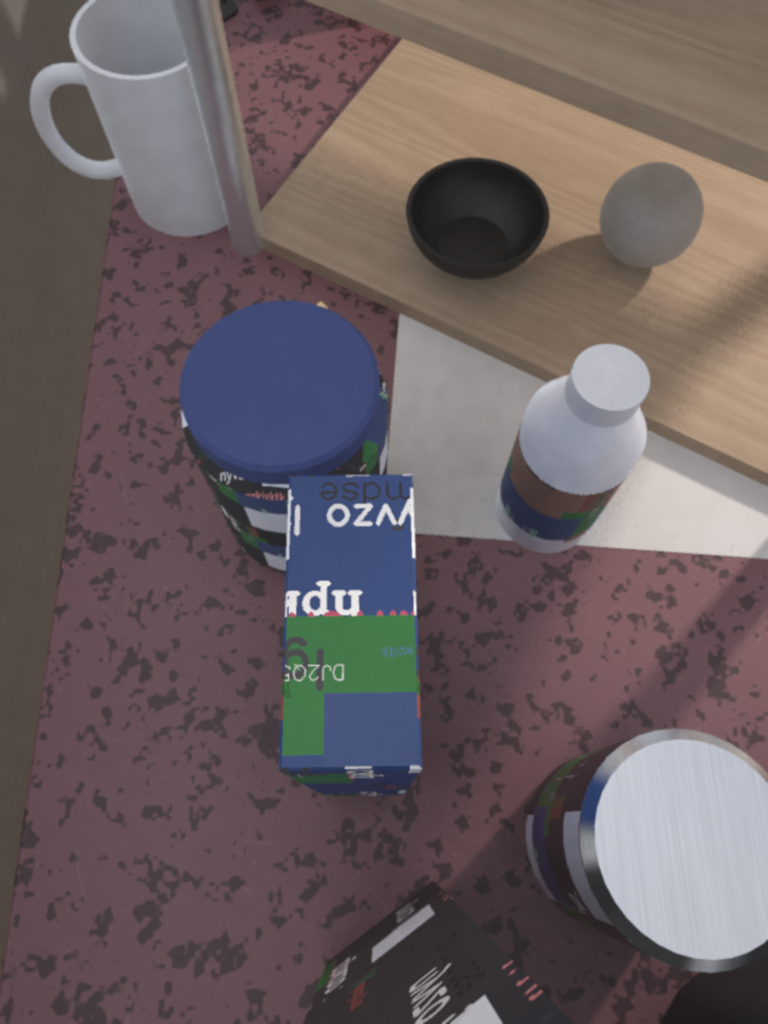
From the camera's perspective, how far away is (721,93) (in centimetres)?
27.6

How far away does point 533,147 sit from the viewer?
49.9 cm

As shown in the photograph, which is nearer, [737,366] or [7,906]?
[737,366]

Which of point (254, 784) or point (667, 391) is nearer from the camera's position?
point (254, 784)

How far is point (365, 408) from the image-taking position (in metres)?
0.294

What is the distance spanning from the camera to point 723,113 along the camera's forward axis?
272 millimetres

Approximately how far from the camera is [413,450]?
427mm

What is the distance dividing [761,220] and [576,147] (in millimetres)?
125

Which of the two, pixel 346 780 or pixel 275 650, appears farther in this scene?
pixel 275 650

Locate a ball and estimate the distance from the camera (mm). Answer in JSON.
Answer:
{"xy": [651, 214], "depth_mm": 415}

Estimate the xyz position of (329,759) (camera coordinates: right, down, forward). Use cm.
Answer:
(-1.4, 6.4, 19.6)

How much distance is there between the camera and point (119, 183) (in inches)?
19.72

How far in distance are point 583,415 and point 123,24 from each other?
0.347 m

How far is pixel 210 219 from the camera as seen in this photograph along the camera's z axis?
477 mm

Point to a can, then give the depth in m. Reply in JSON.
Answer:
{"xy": [659, 847], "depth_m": 0.249}

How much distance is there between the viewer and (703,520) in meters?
0.411

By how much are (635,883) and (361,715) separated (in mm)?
118

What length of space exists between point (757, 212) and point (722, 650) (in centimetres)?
28.2

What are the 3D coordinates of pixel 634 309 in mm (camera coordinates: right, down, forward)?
(148, -119, 450)
